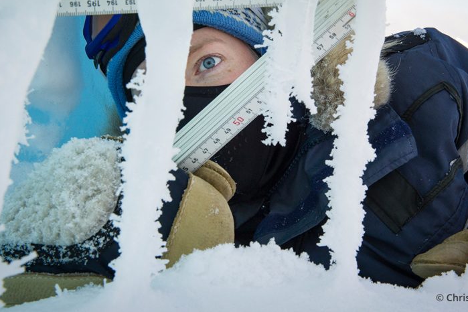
Operator: Please identify which of the blue knit hat and the folding measuring ruler is nearest the camera. Answer in JSON.
Robot: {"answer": "folding measuring ruler"}
Operator: From the camera's point of view, which is nearer: the point at (333, 237) or the point at (376, 195)? Answer in JSON.
Robot: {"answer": "point at (333, 237)"}
Operator: What's the camera's distance to the point at (447, 225) in meters? Answer in JSON.
Robot: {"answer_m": 0.428}
